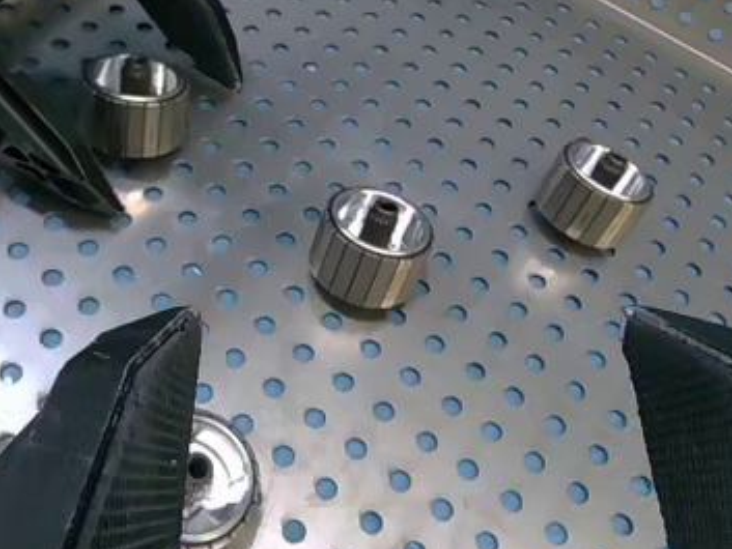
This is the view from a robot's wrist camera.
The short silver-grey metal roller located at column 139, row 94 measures 3.2 cm across.
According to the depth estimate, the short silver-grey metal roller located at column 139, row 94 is 27.4 cm from the camera.
